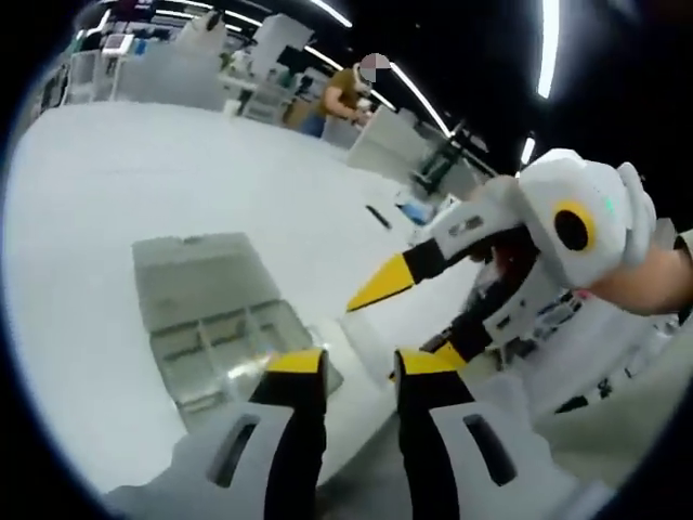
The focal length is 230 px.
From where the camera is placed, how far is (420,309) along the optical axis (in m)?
0.493

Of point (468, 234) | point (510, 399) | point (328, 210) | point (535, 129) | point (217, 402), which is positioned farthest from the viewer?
point (535, 129)

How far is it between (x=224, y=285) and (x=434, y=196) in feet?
7.392

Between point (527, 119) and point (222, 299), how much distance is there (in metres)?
4.493

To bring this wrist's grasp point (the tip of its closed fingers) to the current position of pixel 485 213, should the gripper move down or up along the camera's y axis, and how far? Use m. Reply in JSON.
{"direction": "up", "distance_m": 0.075}

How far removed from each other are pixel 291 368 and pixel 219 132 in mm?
834

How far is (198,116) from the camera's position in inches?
24.93

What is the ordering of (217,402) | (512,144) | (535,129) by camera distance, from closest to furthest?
(217,402) < (535,129) < (512,144)

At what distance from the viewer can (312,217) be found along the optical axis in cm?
53.2

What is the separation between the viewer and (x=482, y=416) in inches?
1.96

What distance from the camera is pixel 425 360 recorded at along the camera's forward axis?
0.095 m

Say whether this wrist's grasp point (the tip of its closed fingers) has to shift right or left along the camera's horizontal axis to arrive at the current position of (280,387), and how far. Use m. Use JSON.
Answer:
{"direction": "left", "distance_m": 0.024}

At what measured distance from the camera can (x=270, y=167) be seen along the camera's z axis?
61.2 cm

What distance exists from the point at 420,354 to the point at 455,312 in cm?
55.2

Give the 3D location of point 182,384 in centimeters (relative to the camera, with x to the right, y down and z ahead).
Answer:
(-16.7, 12.7, 14.6)

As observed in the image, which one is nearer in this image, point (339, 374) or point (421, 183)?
point (339, 374)

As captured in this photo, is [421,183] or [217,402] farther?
[421,183]

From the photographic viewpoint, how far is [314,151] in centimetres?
102.5

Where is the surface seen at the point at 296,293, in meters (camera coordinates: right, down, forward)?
(-0.090, 0.061, 0.332)

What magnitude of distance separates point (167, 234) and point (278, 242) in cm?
19.9

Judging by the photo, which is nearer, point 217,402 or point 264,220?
point 217,402

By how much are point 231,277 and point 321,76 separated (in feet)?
14.368

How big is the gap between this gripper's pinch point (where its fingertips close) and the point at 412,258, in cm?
6.0

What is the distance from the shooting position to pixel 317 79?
3228 mm

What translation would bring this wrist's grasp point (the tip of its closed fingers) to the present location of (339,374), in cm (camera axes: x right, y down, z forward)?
(-1.5, 7.6, 9.0)

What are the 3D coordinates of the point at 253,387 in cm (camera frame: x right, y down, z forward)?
(-10.7, 14.1, 19.3)

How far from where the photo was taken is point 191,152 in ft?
1.424
